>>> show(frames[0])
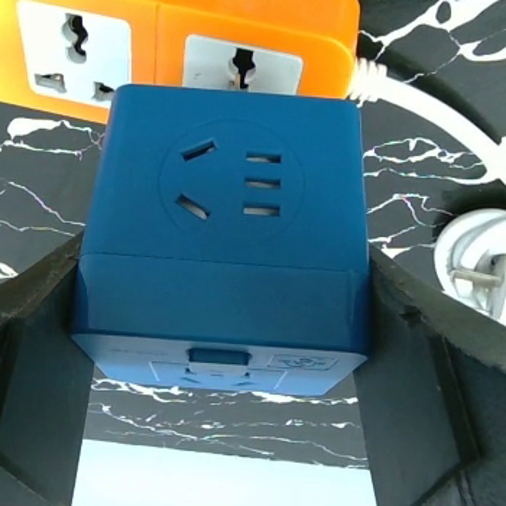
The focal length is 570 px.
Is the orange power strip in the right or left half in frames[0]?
left
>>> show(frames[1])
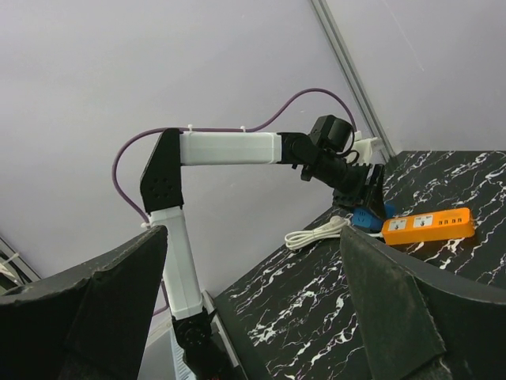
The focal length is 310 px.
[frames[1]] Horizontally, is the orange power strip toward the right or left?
right
